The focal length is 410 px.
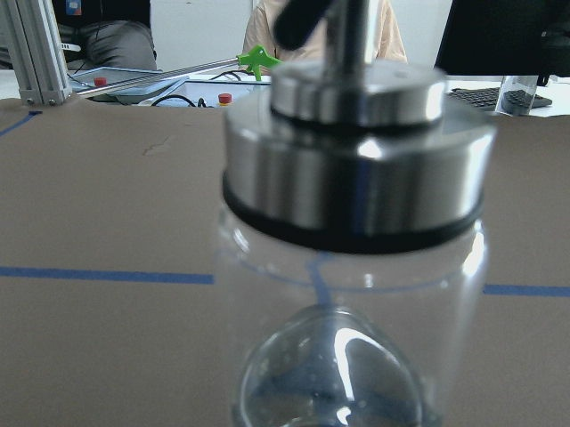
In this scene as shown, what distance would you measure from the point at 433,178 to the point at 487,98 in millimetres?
909

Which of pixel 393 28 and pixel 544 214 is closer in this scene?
pixel 544 214

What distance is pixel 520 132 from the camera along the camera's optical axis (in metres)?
0.566

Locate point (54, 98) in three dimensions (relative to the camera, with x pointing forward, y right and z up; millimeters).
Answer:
(605, -341, 168)

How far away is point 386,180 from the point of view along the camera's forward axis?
191 millimetres

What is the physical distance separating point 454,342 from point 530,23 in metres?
0.664

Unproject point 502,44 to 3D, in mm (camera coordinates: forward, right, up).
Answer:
(695, 367, 285)

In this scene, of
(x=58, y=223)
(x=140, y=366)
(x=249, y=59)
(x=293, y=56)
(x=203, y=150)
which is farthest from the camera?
(x=293, y=56)

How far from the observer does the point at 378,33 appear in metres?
1.412

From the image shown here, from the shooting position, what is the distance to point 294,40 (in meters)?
0.093

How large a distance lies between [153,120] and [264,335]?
0.432 meters

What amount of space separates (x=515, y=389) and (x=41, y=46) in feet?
2.183

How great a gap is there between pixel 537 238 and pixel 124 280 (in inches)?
12.84

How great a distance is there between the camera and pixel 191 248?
0.320 meters

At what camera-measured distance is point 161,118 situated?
1.931 feet

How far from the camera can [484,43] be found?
2.259 ft

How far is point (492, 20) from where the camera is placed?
26.34 inches

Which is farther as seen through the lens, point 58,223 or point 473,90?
point 473,90

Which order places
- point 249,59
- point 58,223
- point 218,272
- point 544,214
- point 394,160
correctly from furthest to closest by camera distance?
point 249,59
point 544,214
point 58,223
point 218,272
point 394,160

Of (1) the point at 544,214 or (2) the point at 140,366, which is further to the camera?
(1) the point at 544,214

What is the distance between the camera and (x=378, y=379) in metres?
0.218

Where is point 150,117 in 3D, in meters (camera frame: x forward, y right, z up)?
(0.592, -0.194, 0.136)

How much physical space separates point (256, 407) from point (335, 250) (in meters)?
0.087
